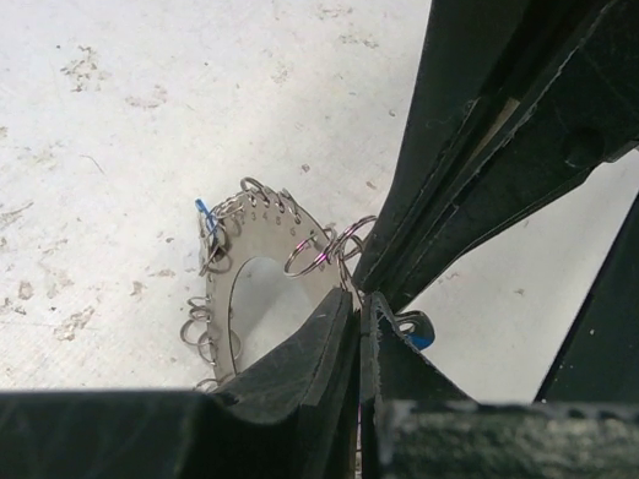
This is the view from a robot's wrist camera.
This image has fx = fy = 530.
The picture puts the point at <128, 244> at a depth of 12 inches.
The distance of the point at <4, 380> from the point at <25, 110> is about 6 inches.
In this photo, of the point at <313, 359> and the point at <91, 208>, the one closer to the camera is the point at <313, 359>.
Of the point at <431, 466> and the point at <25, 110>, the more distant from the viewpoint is the point at <25, 110>.
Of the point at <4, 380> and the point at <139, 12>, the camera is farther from the point at <139, 12>.
